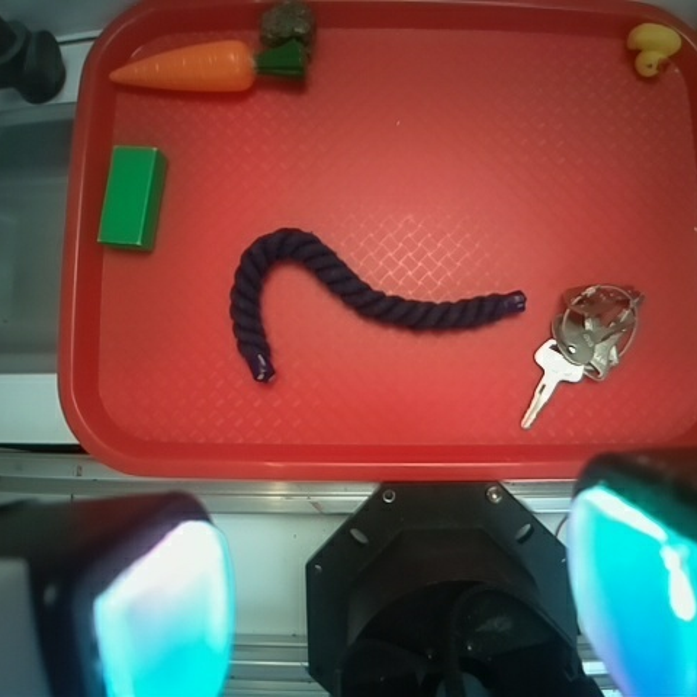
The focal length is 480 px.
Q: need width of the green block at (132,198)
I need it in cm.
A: around 3.2 centimeters
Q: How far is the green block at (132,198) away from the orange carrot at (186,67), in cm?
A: around 8.6 centimeters
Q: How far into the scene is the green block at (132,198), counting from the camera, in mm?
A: around 268 millimeters
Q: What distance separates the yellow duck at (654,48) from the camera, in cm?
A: around 28.7 centimeters
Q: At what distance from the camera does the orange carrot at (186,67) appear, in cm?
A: around 27.5 centimeters
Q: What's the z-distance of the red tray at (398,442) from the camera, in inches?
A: around 10.9 inches
